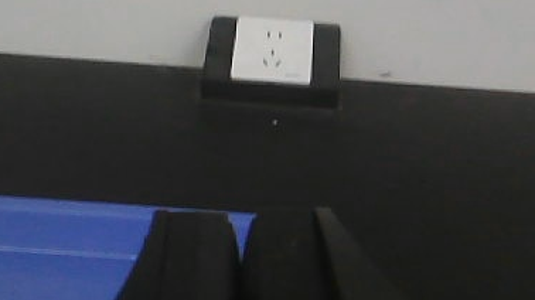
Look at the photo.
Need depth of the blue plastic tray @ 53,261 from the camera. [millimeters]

494

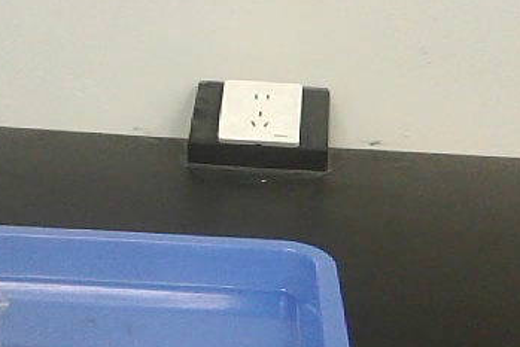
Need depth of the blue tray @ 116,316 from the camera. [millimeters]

486

